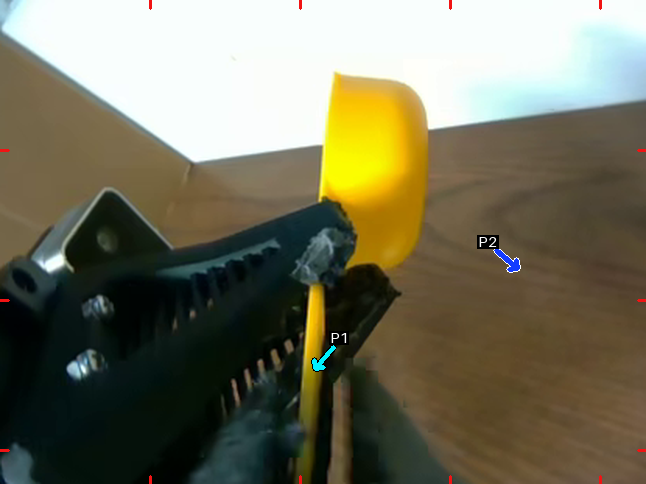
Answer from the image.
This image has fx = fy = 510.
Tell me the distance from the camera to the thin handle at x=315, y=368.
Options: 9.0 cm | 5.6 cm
9.0 cm
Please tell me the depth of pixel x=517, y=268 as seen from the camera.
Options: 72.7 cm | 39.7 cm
39.7 cm
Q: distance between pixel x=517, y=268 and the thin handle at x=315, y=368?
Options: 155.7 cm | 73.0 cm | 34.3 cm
34.3 cm
